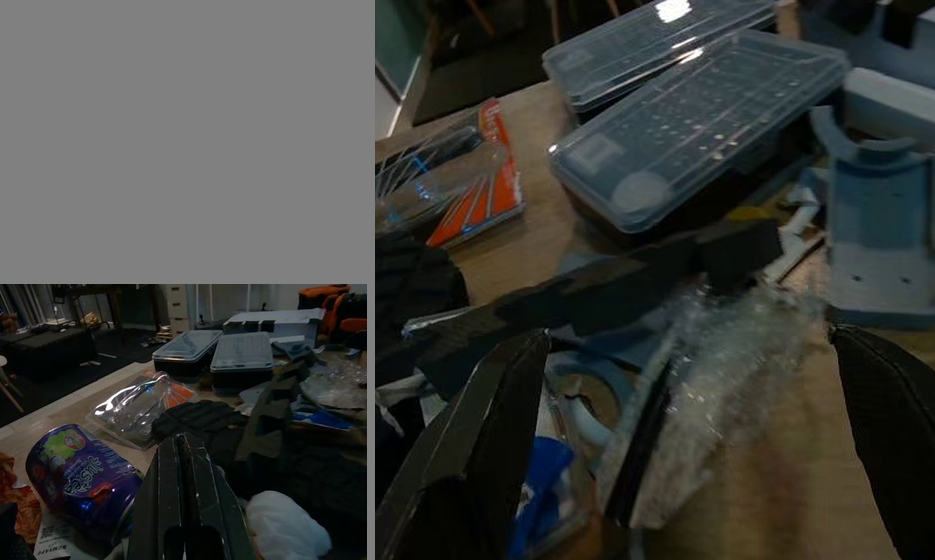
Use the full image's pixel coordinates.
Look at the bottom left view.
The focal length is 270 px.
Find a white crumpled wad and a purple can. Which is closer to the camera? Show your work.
White crumpled wad: at (285, 523), depth ≈ 15.7 cm
Purple can: at (80, 477), depth ≈ 20.5 cm
Compare the depths: 15.7 < 20.5
Closer to the camera: white crumpled wad
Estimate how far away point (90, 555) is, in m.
0.188
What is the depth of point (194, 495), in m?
0.072
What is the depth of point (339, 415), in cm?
29.0
